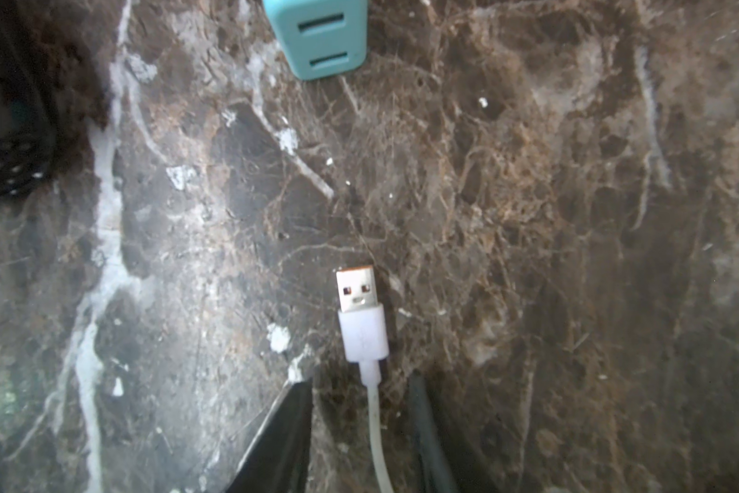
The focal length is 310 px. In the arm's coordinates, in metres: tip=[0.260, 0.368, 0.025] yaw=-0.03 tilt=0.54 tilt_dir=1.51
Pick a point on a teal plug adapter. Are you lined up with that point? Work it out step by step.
Teal plug adapter: pixel (316, 5)
Going straight down, the gripper lands at: (361, 386)
Error right in the picture ≈ -0.013 m
Error up in the picture ≈ 0.098 m
Picture right, in the arm's axes = (cos(yaw), sin(yaw)) = (cos(-0.03), sin(-0.03)) = (1.000, -0.030)
Picture up, in the arm's axes = (-sin(yaw), cos(yaw)) = (0.030, 1.000)
Move = error right * picture right + error up * picture up = -0.013 * (1.000, -0.030) + 0.098 * (0.030, 1.000) = (-0.010, 0.098) m
Target = tip + move = (0.260, 0.368) + (-0.010, 0.098) = (0.250, 0.466) m
Distance to move = sqrt((-0.010)^2 + 0.098^2) = 0.099 m
Lined up (within 0.02 m)? 0.099 >= 0.02, so no
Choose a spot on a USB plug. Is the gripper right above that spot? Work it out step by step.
USB plug: pixel (360, 310)
Going straight down, the gripper lands at: (361, 386)
Error right in the picture ≈ -0.001 m
Error up in the picture ≈ 0.023 m
Picture right, in the arm's axes = (cos(yaw), sin(yaw)) = (cos(-0.03), sin(-0.03)) = (1.000, -0.030)
Picture up, in the arm's axes = (-sin(yaw), cos(yaw)) = (0.030, 1.000)
Move = error right * picture right + error up * picture up = -0.001 * (1.000, -0.030) + 0.023 * (0.030, 1.000) = (0.000, 0.023) m
Target = tip + move = (0.260, 0.368) + (0.000, 0.023) = (0.260, 0.391) m
Distance to move = sqrt(0.000^2 + 0.023^2) = 0.023 m
Lined up (within 0.02 m)? 0.023 >= 0.02, so no
